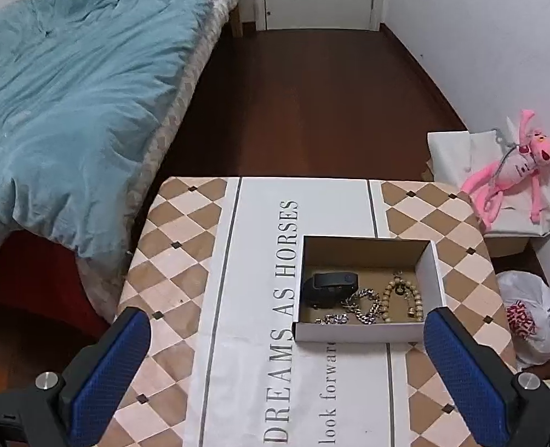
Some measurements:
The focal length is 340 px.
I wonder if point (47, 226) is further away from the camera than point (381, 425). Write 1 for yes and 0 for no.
1
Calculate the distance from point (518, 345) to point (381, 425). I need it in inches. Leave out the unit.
24.8
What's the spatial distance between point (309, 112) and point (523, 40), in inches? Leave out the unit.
39.4
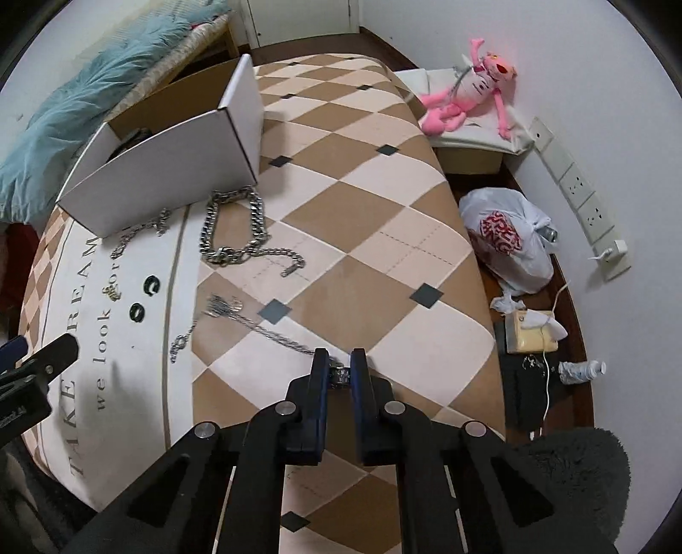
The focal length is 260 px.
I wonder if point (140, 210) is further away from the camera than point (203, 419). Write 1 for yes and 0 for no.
1
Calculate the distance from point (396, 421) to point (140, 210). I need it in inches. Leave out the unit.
9.1
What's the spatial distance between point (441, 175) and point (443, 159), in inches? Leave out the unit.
20.8
